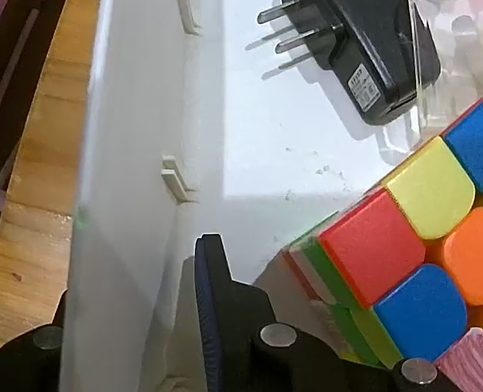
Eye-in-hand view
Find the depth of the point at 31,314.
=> It's about 0.135 meters away.
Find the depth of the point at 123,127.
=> It's about 0.074 meters away.
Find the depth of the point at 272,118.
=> It's about 0.151 meters away.
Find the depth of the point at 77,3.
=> It's about 0.158 meters away.
